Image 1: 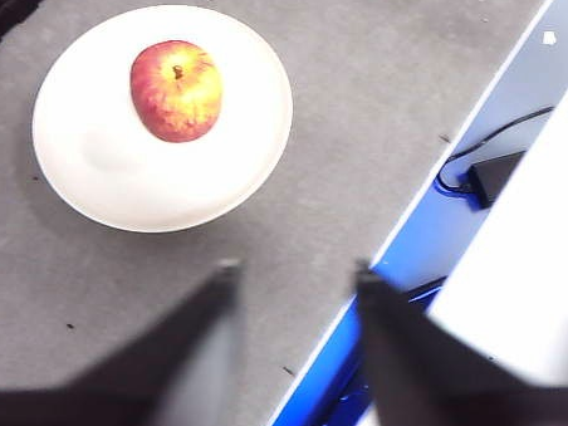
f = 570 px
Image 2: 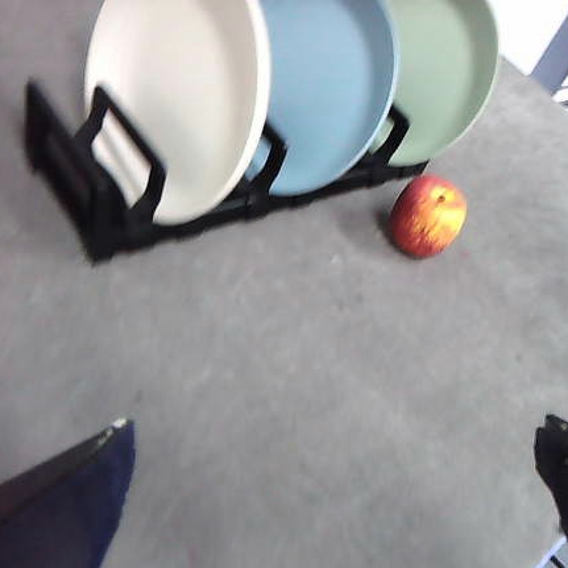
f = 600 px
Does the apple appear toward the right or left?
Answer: right
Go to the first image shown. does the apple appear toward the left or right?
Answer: left
